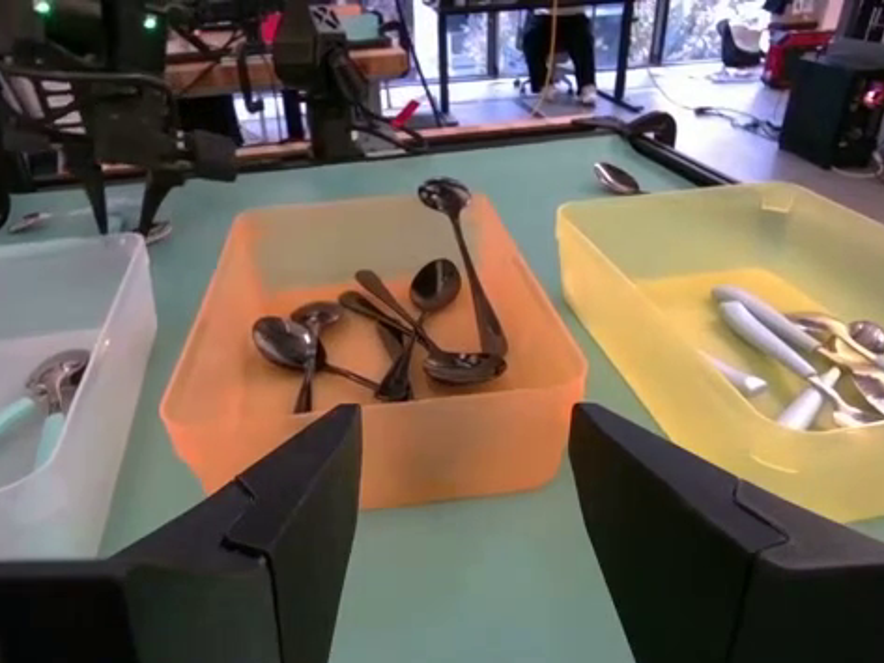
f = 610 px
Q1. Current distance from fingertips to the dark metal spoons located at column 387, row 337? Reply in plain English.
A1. It measures 0.317 meters.

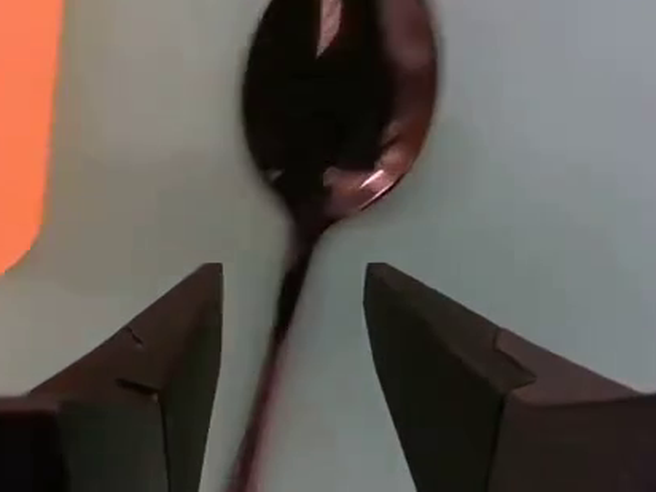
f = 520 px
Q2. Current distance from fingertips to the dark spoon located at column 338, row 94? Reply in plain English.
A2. It measures 0.049 meters.

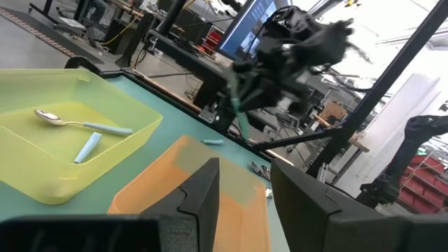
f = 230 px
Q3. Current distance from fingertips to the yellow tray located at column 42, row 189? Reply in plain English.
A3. It measures 0.263 meters.

